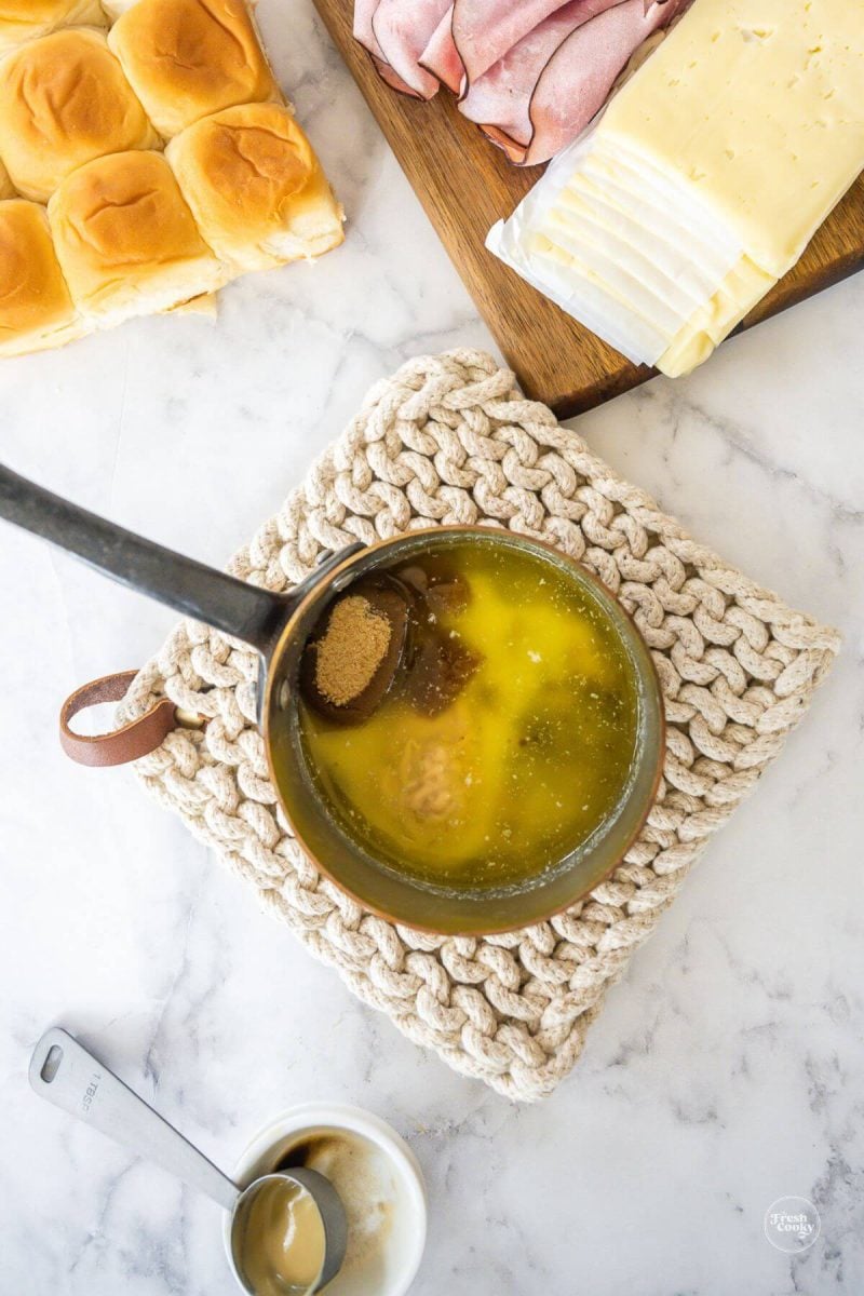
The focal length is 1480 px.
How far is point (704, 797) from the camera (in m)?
0.533
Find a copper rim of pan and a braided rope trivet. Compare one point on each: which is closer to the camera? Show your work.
Copper rim of pan: at (395, 544), depth ≈ 46.6 cm
Braided rope trivet: at (673, 605), depth ≈ 53.2 cm
Comparison: 46.6 < 53.2
Answer: copper rim of pan
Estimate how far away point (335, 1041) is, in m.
0.589
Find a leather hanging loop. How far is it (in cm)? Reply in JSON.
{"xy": [119, 738], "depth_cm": 52.0}
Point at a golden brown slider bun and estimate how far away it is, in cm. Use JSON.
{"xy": [255, 187], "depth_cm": 55.2}
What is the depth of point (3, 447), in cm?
59.6
